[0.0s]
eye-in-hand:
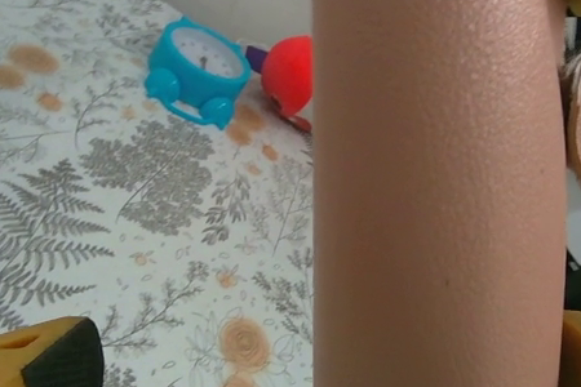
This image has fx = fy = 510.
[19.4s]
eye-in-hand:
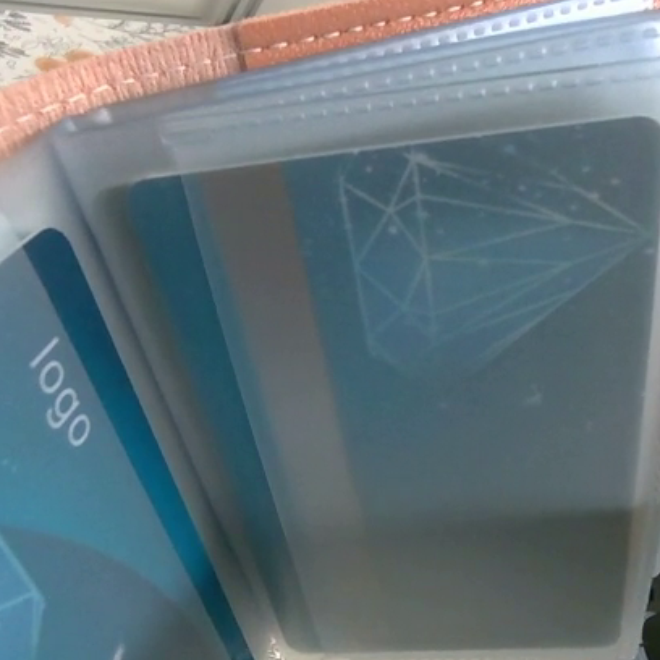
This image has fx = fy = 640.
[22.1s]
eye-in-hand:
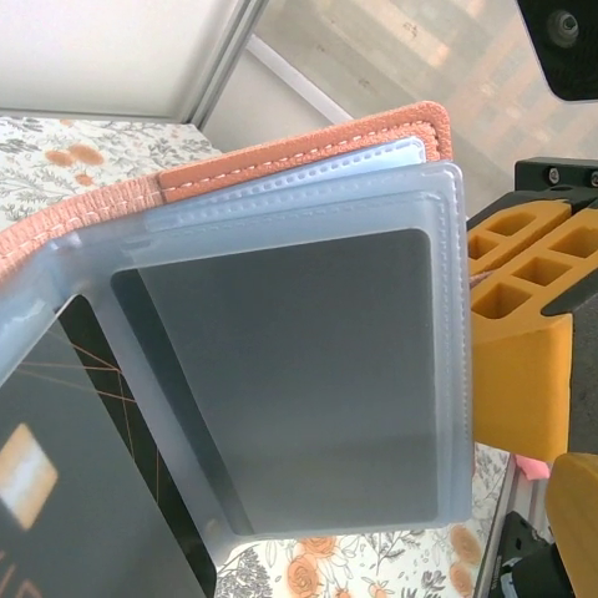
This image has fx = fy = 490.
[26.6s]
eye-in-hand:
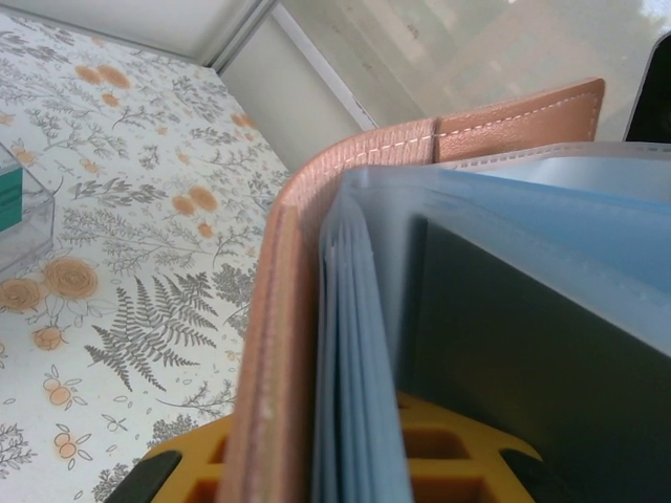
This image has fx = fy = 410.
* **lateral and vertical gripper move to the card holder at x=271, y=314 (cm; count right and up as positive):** (-1, 4)
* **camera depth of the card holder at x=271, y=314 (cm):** 6
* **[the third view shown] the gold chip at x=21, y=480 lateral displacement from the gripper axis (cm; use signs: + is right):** -4
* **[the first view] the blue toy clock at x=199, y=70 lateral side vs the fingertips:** left
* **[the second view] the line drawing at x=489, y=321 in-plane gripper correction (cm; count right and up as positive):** (1, 4)
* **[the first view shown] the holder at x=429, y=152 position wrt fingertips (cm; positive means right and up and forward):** (1, 5, -2)
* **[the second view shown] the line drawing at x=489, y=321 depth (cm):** 7
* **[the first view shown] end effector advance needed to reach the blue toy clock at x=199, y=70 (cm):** 43
